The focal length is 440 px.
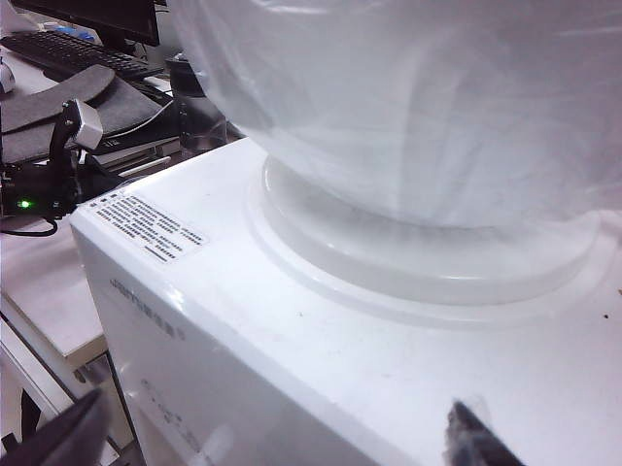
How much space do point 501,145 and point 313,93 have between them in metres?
0.061

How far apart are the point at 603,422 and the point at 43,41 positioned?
1224 millimetres

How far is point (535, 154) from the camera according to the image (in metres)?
0.140

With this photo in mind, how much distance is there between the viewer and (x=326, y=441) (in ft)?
0.539

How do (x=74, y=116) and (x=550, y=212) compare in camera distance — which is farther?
(x=74, y=116)

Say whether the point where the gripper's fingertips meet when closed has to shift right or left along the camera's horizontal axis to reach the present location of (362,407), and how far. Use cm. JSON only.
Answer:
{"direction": "right", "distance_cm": 2.6}

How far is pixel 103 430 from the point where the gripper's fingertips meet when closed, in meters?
0.034

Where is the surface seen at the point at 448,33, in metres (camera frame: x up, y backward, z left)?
(0.051, -0.115, -0.034)

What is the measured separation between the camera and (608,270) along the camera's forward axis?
22.6 cm

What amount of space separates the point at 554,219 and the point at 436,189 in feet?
0.170

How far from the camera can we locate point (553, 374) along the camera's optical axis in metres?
0.177

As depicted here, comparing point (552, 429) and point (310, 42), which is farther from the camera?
point (552, 429)

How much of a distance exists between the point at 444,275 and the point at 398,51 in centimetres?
11.0

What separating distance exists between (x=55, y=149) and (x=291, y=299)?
0.356m

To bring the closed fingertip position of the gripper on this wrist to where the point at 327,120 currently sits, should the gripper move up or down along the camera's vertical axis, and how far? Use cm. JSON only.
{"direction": "up", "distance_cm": 7.4}

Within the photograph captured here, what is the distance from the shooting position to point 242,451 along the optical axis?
0.219 metres

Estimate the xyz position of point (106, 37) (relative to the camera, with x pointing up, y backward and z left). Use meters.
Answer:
(0.430, -0.982, 0.465)

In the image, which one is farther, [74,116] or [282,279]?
[74,116]

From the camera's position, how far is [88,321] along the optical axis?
0.460 m

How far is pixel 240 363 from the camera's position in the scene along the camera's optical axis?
0.184 meters

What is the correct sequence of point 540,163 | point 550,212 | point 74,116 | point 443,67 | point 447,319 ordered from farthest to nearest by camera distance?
point 74,116, point 447,319, point 550,212, point 540,163, point 443,67

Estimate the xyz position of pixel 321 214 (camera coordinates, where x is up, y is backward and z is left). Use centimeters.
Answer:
(0.9, -22.6, -0.2)

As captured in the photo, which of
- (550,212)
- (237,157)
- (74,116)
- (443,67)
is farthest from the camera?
(74,116)

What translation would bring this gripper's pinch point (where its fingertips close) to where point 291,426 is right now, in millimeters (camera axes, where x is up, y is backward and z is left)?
(-41, -81, 1)

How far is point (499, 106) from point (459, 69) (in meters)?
0.017

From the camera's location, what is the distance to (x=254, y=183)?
283 millimetres

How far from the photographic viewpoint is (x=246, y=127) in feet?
0.610
